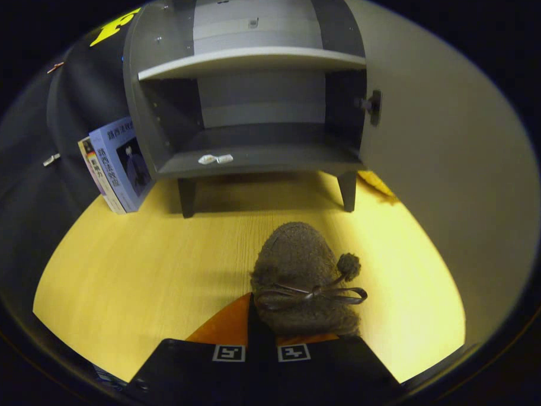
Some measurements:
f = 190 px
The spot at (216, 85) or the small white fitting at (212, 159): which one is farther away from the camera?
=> spot at (216, 85)
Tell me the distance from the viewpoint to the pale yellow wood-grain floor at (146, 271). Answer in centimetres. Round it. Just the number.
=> 26
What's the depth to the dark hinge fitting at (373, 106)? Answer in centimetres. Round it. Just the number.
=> 20
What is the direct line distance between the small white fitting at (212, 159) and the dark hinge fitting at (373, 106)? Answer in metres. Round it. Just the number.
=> 0.26
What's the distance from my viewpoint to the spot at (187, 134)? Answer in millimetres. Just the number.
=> 380
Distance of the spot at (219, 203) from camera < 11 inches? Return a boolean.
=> False
